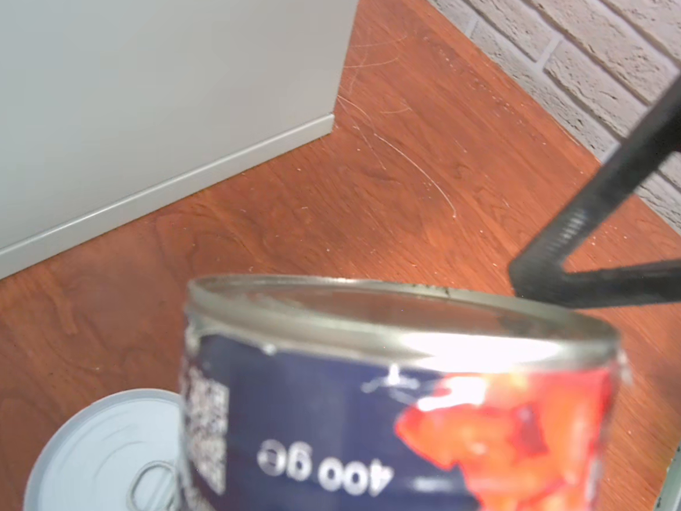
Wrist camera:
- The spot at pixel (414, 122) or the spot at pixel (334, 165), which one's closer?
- The spot at pixel (334, 165)
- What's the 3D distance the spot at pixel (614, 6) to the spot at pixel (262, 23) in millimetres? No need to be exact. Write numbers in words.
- Four hundred forty-two millimetres
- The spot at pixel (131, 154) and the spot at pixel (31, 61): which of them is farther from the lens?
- The spot at pixel (131, 154)
